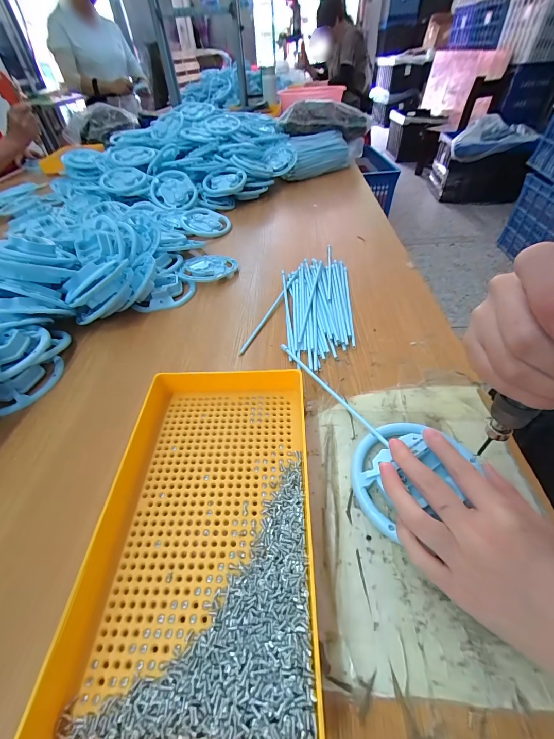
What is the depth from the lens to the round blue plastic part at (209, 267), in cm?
50.5
